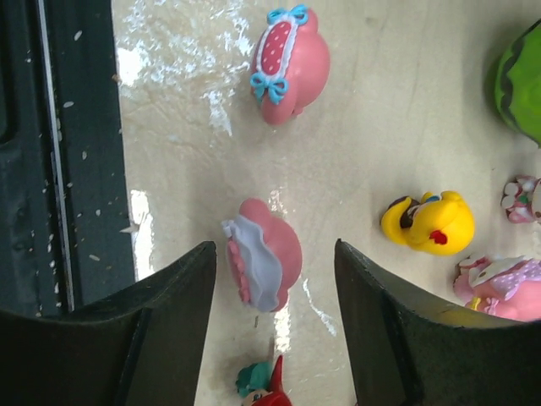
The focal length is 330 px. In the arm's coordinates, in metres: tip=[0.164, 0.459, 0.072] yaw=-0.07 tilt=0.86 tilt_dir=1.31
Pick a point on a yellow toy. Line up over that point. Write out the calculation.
Yellow toy: at (436, 226)
Spot straight below the gripper: (274, 248)
Gap right in the image ≈ 0.088 m
Gap up in the image ≈ 0.007 m
Image right, in the arm's axes = (cos(yaw), sin(yaw)) = (cos(-0.07), sin(-0.07)) = (0.998, -0.070)
Image up, in the arm's axes = (-sin(yaw), cos(yaw)) = (0.070, 0.998)
Move = gap right * image right + gap up * image up = 0.088 * (0.998, -0.070) + 0.007 * (0.070, 0.998) = (0.088, 0.001) m
Goal = tip + move = (0.164, 0.459) + (0.088, 0.001) = (0.252, 0.460) m
Length of the move = sqrt(0.088^2 + 0.001^2) = 0.088 m
Already lined up (within 0.02 m)? 0.088 >= 0.02, so no
